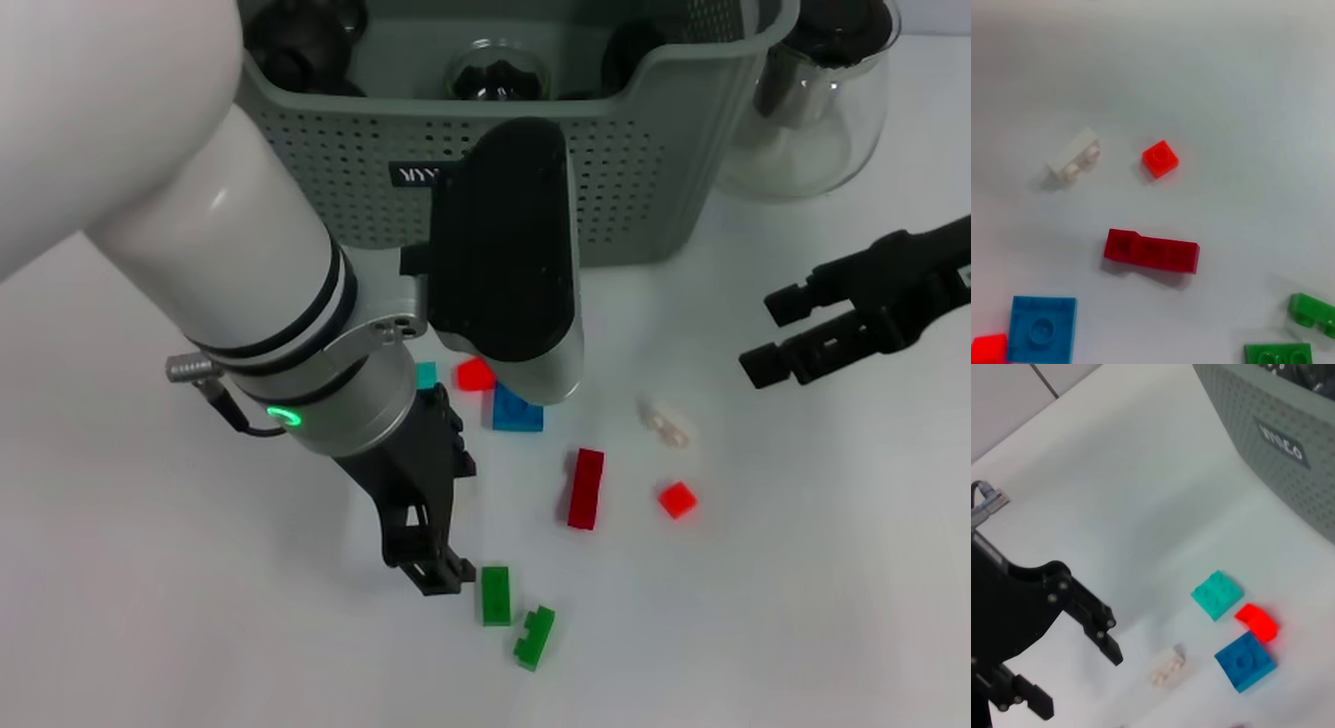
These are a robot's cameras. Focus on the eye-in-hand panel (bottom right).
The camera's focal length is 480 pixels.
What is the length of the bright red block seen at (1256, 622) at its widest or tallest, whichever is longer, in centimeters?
3.4
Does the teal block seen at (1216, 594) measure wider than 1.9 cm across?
yes
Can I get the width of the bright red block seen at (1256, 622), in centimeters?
1.7
